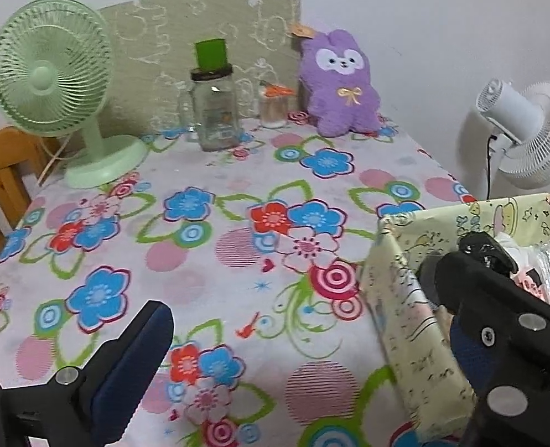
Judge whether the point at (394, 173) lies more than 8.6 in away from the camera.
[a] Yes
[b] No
a
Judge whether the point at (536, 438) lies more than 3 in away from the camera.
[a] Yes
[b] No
b
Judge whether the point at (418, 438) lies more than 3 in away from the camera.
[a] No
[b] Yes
b
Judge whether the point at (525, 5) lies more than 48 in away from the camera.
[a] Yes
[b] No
b
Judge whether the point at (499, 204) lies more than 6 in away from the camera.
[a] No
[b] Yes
b
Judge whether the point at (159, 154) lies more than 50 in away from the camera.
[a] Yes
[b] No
b
